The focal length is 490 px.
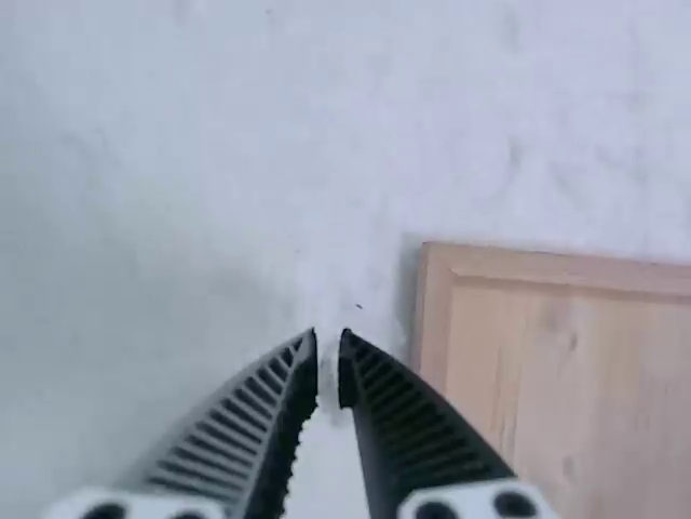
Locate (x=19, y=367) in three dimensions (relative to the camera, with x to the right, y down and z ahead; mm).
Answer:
(-96, 31, 144)

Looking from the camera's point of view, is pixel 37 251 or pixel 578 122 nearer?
pixel 37 251

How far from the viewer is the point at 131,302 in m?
0.150

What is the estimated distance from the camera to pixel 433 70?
169mm

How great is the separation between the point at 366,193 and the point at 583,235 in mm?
78

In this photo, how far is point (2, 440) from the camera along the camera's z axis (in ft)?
0.465

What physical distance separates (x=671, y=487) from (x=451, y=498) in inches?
5.47

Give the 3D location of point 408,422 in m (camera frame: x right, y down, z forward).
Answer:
(0.012, 0.031, 0.095)

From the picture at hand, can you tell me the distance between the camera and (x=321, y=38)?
16.4 cm

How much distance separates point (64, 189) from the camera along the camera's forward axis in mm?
150

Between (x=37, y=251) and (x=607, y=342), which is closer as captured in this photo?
(x=37, y=251)

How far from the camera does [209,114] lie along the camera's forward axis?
15.7 centimetres

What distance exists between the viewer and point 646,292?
171mm

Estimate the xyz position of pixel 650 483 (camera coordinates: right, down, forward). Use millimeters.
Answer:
(104, 76, 166)

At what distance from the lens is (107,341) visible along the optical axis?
0.148 metres

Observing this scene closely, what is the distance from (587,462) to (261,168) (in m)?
0.146

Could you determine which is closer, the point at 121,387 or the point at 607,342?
the point at 121,387

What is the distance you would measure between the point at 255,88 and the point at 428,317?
0.305 ft

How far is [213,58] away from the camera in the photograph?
159 millimetres

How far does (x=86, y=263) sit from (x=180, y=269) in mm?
28

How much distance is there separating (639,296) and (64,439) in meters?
0.191
